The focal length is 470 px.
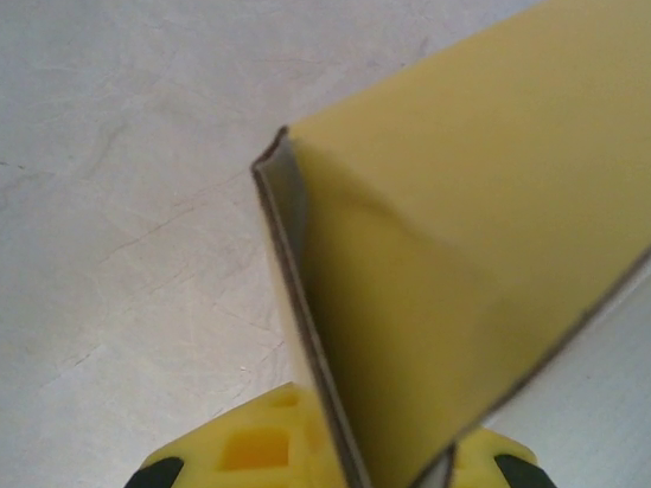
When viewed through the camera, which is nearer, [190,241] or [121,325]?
[121,325]

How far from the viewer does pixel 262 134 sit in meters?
0.328

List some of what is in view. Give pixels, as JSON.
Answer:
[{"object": "paper box", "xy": [495, 217]}]

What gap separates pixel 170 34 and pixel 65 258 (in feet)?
0.504

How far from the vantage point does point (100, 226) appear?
10.62 inches

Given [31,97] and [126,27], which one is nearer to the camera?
[31,97]

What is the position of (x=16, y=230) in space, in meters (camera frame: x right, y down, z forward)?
(-0.164, -0.007, 0.248)

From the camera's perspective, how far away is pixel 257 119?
326 mm

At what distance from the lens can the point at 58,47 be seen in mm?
262

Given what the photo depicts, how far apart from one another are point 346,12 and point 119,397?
326mm

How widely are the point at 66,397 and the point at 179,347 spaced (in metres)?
0.064

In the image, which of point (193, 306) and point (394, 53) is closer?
point (193, 306)

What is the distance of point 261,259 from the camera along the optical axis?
1.060 feet

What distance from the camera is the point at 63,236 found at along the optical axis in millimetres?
260

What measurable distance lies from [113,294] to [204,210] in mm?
75

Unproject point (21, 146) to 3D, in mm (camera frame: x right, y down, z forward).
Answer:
(-164, -53, 251)

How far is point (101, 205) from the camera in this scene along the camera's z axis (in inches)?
10.65

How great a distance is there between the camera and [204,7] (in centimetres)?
30.8
